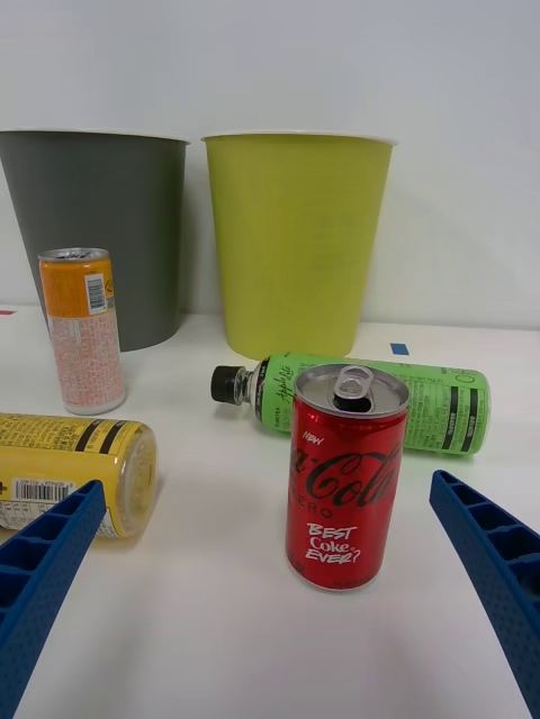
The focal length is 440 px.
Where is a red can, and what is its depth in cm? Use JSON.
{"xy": [347, 474], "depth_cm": 18.9}
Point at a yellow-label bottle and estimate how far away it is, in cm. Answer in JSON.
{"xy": [74, 472], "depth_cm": 22.0}
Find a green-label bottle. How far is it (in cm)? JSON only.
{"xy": [433, 407], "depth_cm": 30.7}
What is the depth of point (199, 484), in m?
0.298
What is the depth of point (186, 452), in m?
0.332
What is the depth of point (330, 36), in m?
0.495
